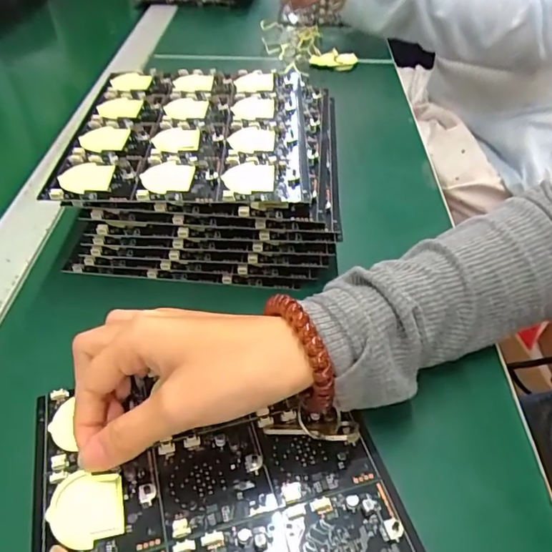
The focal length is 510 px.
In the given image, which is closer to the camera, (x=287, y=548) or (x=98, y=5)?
(x=287, y=548)

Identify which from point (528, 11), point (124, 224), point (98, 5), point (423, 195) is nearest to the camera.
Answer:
point (124, 224)

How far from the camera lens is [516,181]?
0.706 m

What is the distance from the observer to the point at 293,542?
21.8 centimetres

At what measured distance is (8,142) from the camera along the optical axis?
49.58 inches

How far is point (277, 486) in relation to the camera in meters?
0.235

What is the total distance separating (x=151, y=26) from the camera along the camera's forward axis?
797 mm

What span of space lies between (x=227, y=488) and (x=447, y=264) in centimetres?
15.6

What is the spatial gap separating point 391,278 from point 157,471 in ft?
0.478

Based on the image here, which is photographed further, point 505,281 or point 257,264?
point 257,264

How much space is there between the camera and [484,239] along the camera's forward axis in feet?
0.935

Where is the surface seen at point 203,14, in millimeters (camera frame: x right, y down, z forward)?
(-112, -402, 778)

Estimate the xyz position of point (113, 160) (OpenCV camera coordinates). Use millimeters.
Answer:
(-103, -73, 320)

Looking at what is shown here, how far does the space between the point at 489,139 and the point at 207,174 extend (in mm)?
553

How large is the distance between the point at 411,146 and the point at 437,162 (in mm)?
275

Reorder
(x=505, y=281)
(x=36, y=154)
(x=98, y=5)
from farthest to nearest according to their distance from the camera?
1. (x=36, y=154)
2. (x=98, y=5)
3. (x=505, y=281)

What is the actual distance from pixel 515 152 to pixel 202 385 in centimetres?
65.9

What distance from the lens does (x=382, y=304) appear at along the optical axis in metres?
0.238

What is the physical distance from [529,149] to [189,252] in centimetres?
58.2

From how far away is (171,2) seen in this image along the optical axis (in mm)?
795

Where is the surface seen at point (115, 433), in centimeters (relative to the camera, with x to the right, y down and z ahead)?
(-7.0, 6.9, 22.0)

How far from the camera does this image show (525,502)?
0.235m

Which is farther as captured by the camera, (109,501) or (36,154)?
(36,154)
